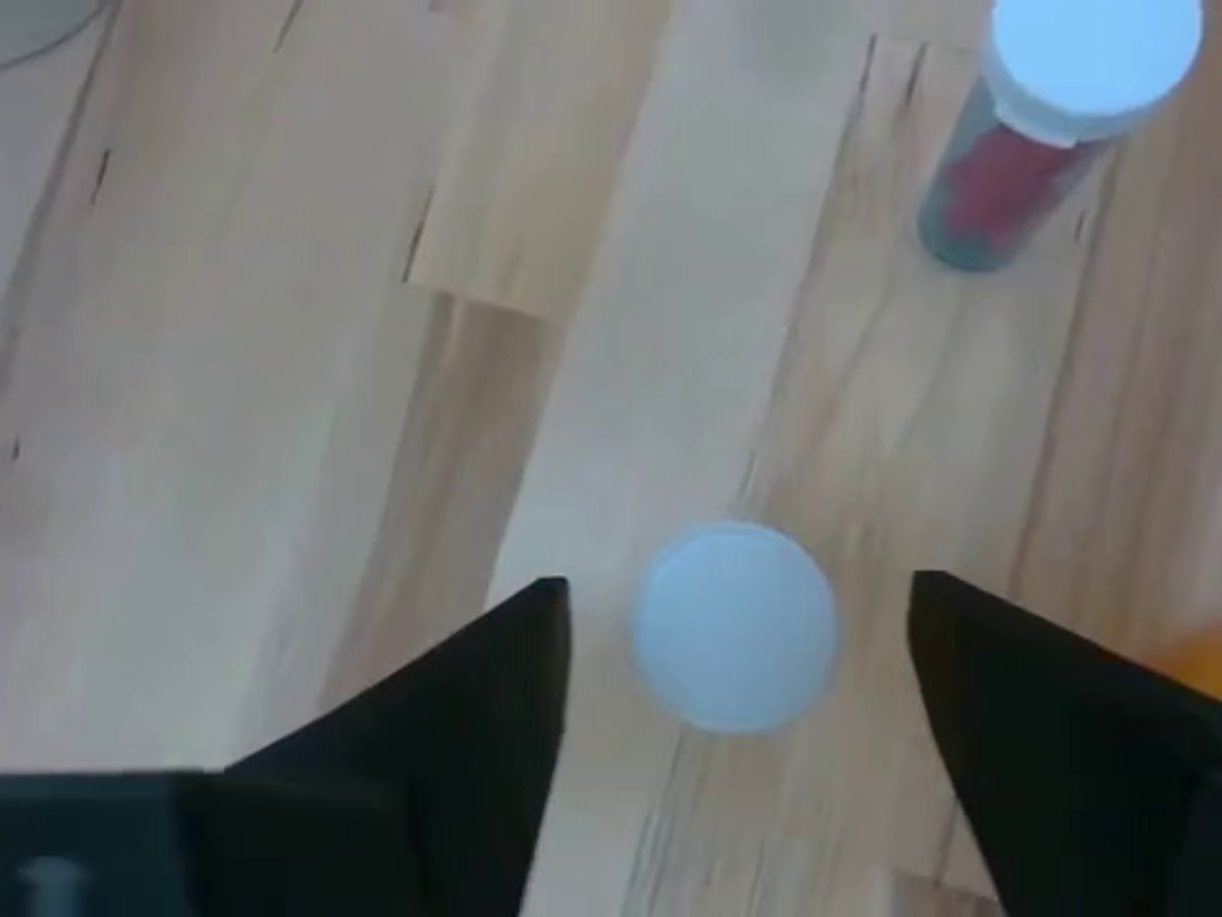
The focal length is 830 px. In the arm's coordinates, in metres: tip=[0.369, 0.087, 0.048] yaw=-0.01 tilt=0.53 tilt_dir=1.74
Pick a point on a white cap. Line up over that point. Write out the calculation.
White cap: at (734, 610)
Where the gripper would land: (735, 611)
Offset right in the image ≈ 0.000 m
Offset up in the image ≈ 0.000 m
Image right, in the arm's axes = (cos(yaw), sin(yaw)) = (cos(-0.01), sin(-0.01)) = (1.000, -0.010)
Image up, in the arm's axes = (-sin(yaw), cos(yaw)) = (0.010, 1.000)
Move = offset right × image right + offset up × image up = 0.000 × (1.000, -0.010) + 0.000 × (0.010, 1.000) = (0.000, 0.000) m
Goal = tip + move = (0.369, 0.087) + (0.000, 0.000) = (0.369, 0.087) m
Length of the move = √(0.000² + 0.000²) = 0.000 m
Lined up to begin with (within 0.02 m)? 0.000 < 0.02, so yes
